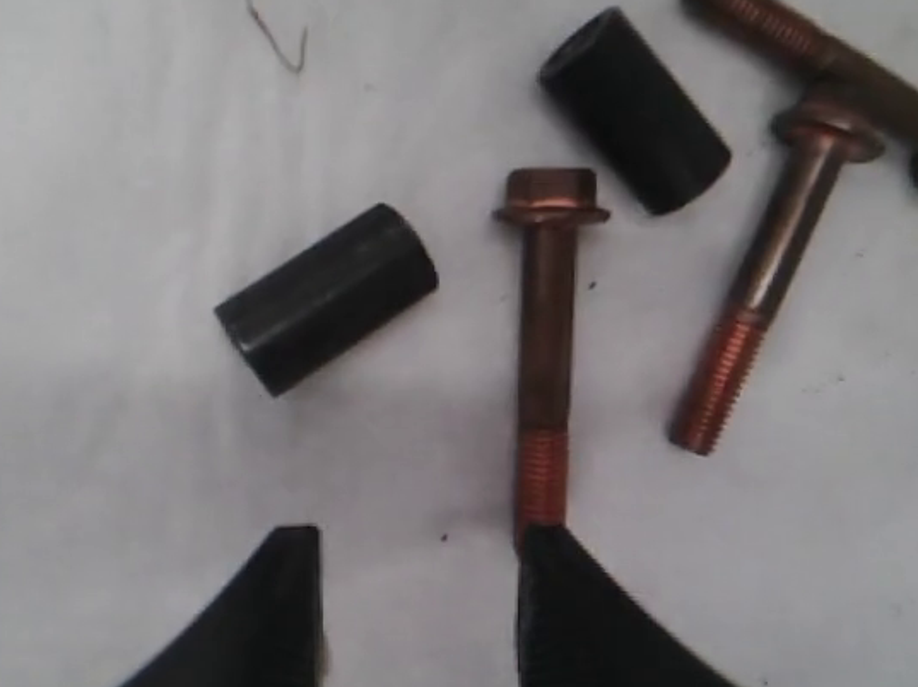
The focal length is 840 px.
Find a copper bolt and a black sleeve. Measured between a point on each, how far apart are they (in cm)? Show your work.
Copper bolt: pixel (546, 352), depth: about 15.4 cm
Black sleeve: pixel (329, 298), depth: about 13.6 cm
Gap in the image plane: about 3.9 cm
Depth gap = 15.4 - 13.6 = 1.8 cm
Straight-line distance = sqrt(gap in the image plane^2 + depth gap^2) = sqrt(3.9^2 + 1.8^2) = 4.3 cm
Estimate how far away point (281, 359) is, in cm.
13.4
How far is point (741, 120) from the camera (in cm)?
16.9
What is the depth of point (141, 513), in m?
0.145
